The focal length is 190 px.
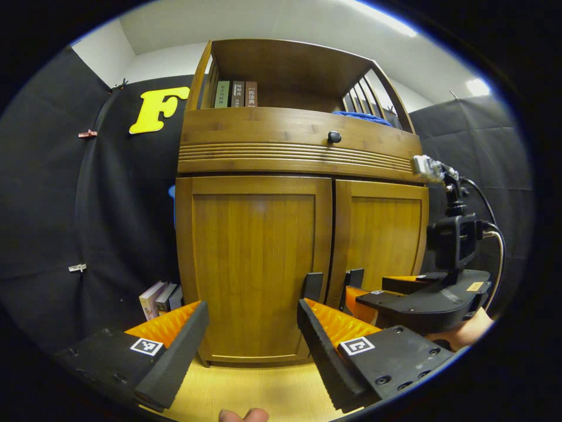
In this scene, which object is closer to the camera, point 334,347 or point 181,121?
point 334,347

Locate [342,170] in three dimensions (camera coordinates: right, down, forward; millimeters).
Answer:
(115, -83, 327)

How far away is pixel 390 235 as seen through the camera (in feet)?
1.142

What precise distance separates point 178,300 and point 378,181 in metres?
0.602

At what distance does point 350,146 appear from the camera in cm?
33.2

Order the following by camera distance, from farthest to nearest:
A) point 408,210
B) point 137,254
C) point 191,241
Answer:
1. point 137,254
2. point 408,210
3. point 191,241

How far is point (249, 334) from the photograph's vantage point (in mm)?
318

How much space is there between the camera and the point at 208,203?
0.295m

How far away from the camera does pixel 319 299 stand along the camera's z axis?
32.8cm

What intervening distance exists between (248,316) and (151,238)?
1.950ft

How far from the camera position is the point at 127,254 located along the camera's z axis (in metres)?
0.601

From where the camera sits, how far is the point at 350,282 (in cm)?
31.6

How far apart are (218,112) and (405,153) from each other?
1.360ft

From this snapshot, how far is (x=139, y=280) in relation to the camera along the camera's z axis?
0.622m

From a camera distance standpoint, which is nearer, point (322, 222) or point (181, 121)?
point (322, 222)

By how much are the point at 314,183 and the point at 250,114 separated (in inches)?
7.52

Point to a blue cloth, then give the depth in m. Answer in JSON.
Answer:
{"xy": [368, 117], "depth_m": 0.422}

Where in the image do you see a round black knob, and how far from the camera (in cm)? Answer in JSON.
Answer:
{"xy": [334, 138], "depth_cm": 31.2}

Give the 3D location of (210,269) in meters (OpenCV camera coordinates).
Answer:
(-0.122, 0.119, 0.298)
